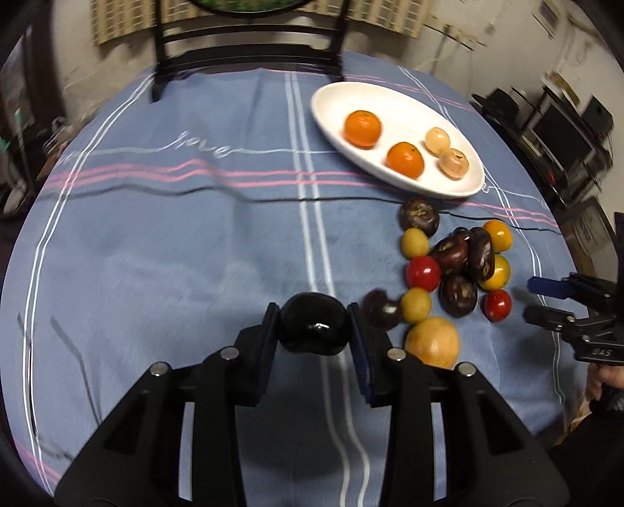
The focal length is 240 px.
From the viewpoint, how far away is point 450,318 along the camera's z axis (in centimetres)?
18.1

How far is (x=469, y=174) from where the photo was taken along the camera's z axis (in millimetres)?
272

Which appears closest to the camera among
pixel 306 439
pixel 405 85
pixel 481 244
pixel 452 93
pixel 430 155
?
pixel 306 439

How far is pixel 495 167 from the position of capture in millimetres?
324

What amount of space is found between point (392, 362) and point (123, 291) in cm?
18.9

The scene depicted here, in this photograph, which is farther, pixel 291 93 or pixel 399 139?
pixel 291 93

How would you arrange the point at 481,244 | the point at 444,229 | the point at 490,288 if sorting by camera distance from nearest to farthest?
the point at 481,244, the point at 490,288, the point at 444,229

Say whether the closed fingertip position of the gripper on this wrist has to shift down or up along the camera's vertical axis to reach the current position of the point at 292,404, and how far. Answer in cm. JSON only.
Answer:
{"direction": "down", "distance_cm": 6.8}

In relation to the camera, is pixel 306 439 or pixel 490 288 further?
pixel 490 288

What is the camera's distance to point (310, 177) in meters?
0.234

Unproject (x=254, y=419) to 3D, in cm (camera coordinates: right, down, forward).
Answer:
(-3.7, 11.1, 12.2)

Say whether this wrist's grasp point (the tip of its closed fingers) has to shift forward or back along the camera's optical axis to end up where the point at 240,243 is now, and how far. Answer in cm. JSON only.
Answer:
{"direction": "forward", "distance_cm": 5.2}

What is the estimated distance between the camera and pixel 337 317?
107 mm

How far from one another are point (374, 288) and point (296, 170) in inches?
5.46

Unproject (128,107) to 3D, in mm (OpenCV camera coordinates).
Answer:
(-310, -237, 263)

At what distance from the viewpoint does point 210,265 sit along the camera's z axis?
0.169 meters

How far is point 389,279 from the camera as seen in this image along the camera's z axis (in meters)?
0.194

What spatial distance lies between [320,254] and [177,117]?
0.274 metres

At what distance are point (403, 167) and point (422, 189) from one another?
1.38 inches

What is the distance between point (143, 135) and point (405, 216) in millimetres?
331

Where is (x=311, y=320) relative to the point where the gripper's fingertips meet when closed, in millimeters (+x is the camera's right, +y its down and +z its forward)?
(0, -3, -27)

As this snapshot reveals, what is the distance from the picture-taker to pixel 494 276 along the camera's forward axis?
0.599 ft

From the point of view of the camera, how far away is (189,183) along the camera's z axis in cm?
20.1

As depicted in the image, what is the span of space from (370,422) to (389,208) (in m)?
0.194

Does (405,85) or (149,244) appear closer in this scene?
(149,244)

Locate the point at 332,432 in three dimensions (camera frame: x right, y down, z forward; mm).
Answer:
(14, 123, 124)

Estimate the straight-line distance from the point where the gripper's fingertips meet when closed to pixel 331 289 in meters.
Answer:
0.054
